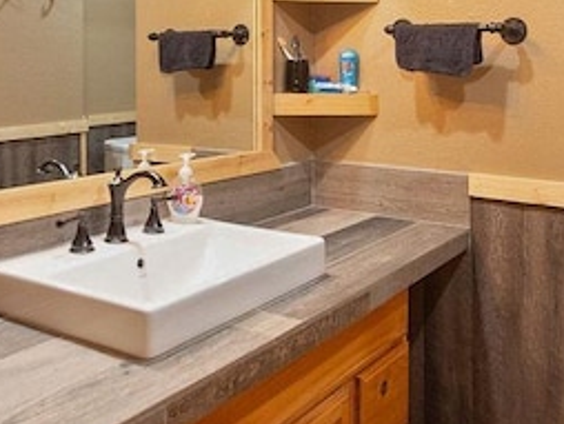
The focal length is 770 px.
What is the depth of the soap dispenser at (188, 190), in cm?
183.3
